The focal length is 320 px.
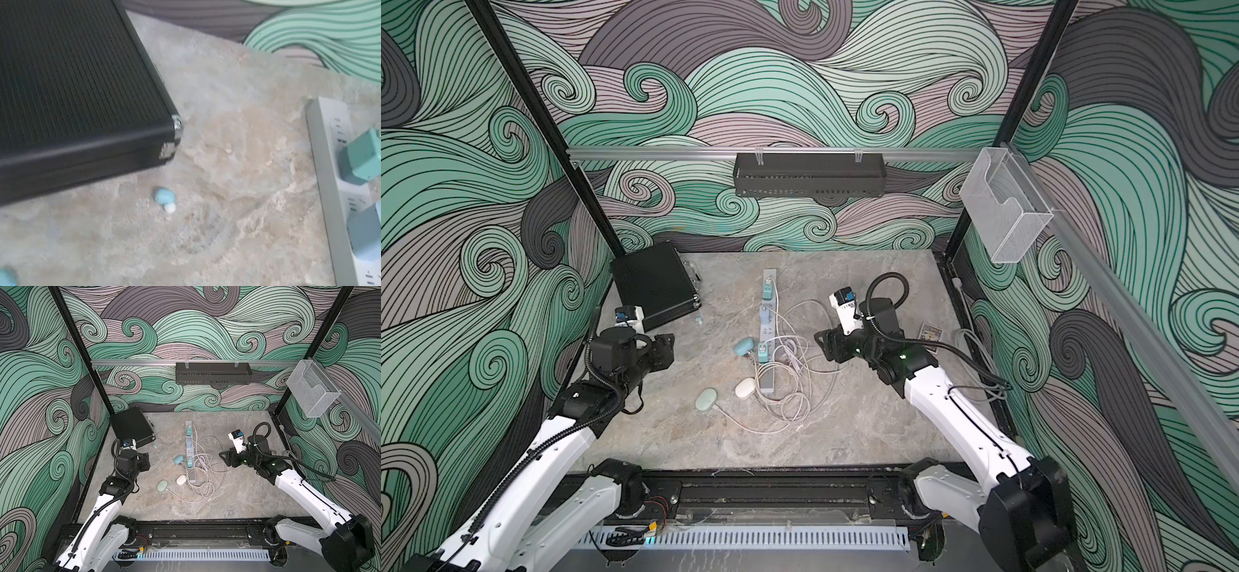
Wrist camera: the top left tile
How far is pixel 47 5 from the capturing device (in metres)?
0.38

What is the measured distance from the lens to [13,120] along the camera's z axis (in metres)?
0.28

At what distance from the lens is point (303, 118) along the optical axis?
48.1 centimetres

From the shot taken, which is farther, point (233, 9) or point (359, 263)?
point (233, 9)

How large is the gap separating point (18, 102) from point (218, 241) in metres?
0.23

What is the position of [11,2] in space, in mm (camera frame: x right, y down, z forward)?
(-198, -141, 371)

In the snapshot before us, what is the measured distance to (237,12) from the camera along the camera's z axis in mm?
551

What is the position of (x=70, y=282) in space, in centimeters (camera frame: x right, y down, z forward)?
(-10.6, 11.5, 26.1)

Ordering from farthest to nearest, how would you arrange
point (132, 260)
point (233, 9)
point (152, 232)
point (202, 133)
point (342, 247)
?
1. point (233, 9)
2. point (202, 133)
3. point (342, 247)
4. point (152, 232)
5. point (132, 260)

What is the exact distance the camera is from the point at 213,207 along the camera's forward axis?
1.142ft

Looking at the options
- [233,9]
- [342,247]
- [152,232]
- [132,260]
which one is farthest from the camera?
[233,9]

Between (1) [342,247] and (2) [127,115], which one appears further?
(1) [342,247]

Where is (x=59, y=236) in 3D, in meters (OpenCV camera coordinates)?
(-0.123, 0.083, 0.284)

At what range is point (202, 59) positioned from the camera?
1.655 ft

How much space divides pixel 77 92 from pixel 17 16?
11.9cm

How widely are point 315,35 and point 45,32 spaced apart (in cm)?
41.6

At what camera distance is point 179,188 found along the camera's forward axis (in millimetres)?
352

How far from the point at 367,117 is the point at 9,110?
1.618 feet

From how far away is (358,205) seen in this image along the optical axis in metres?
0.36

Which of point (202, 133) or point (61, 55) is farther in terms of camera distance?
point (202, 133)

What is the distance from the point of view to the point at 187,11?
55.2cm

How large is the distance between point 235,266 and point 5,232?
0.22 m

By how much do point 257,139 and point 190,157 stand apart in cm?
10.1
